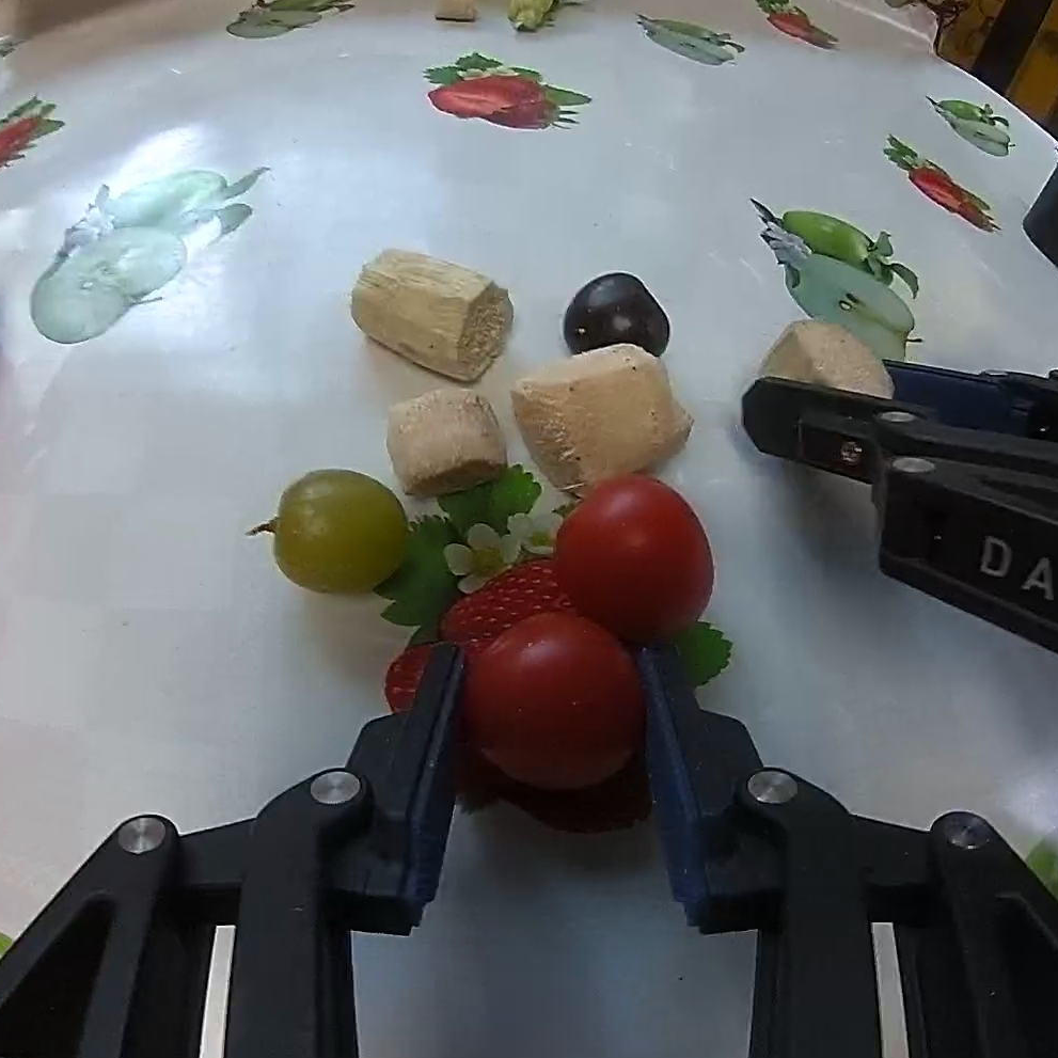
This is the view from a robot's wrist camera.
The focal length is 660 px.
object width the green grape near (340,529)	28 mm.
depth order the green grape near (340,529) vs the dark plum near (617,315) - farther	The dark plum.
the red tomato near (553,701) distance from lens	104 mm.
